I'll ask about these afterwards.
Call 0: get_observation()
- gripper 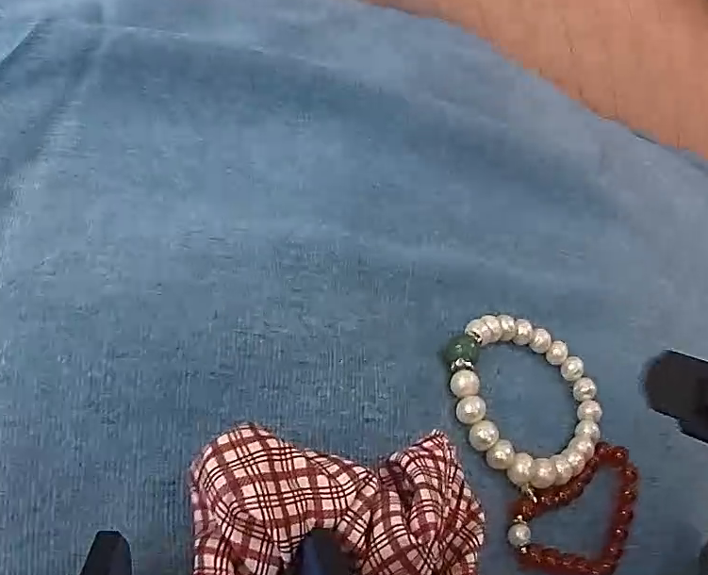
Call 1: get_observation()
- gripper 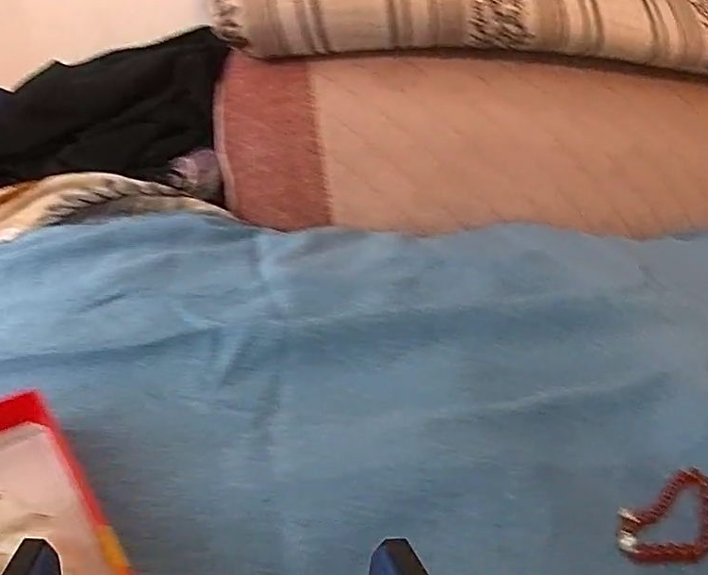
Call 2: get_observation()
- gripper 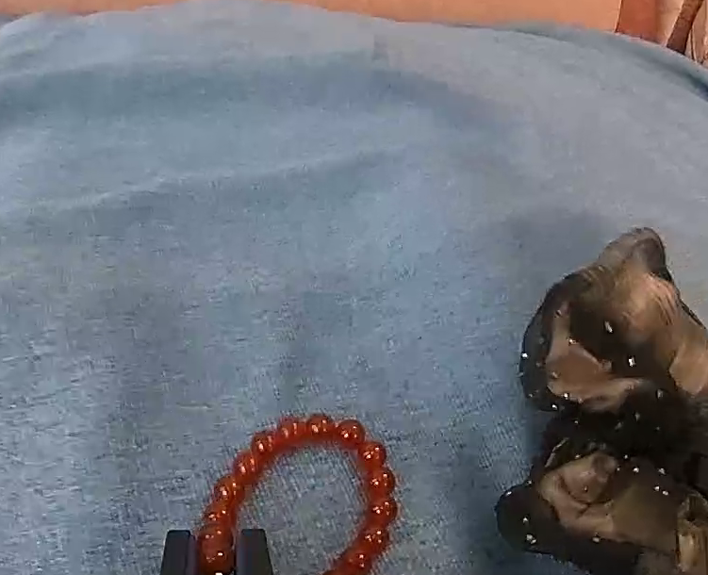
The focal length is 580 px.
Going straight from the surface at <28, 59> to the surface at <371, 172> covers 7.7 inches.
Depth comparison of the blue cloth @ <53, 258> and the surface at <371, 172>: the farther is the surface at <371, 172>.
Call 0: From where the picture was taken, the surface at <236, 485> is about 4.0 inches away.
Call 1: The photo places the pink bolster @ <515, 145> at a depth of 22.1 inches.
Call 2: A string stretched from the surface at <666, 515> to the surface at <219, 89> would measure 9.5 inches.
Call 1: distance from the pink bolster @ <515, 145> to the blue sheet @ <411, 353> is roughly 12.1 inches
